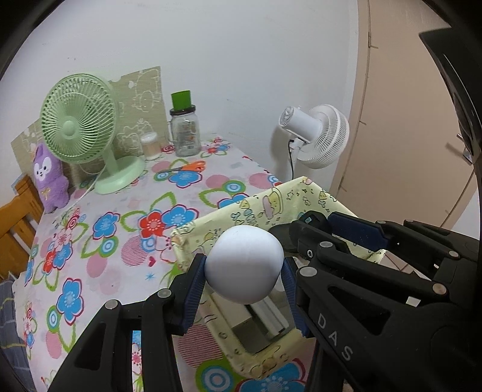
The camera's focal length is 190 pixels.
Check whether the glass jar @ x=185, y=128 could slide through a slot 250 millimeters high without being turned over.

yes

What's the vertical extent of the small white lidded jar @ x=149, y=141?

It's 74 millimeters tall.

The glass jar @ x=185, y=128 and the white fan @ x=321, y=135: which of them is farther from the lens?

That would be the white fan.

